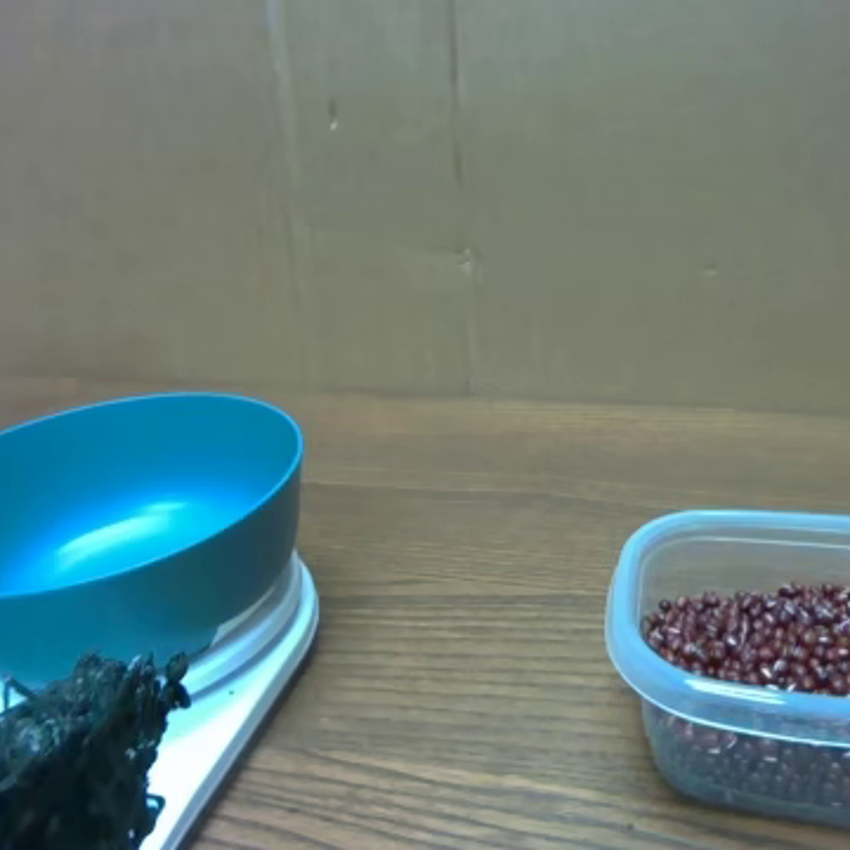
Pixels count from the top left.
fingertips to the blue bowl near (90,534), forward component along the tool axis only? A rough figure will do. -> 25 cm
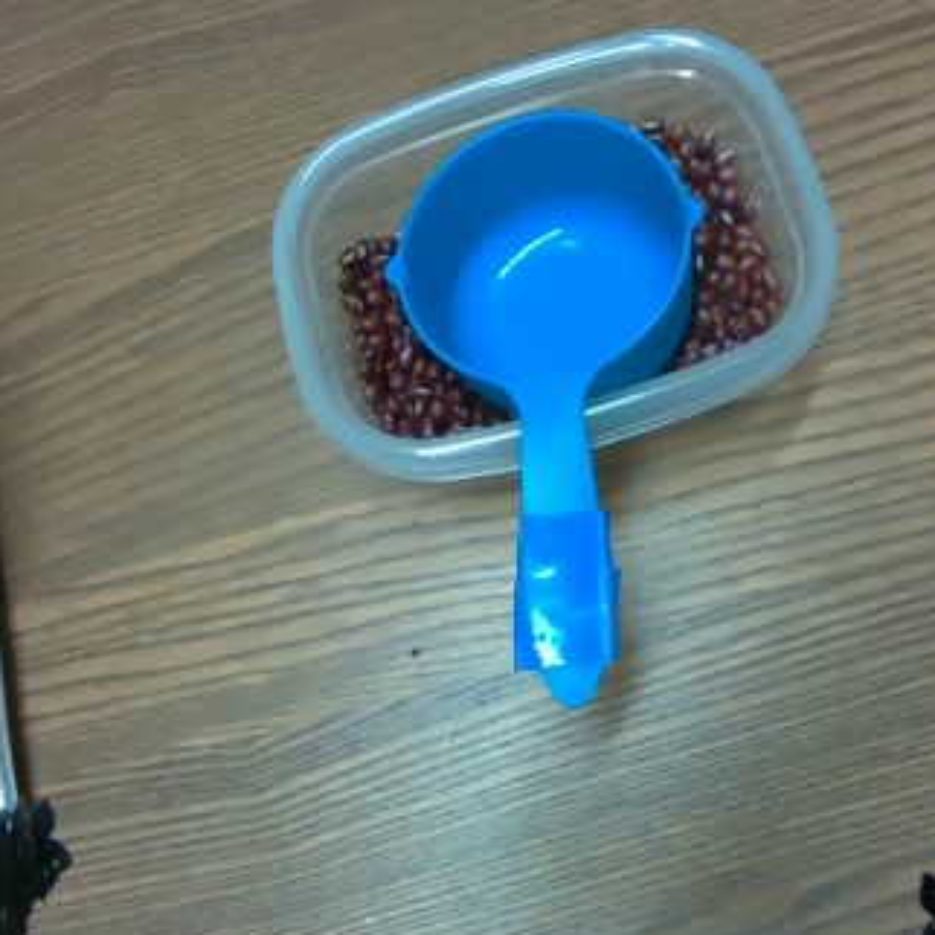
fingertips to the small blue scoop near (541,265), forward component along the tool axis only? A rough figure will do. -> 25 cm
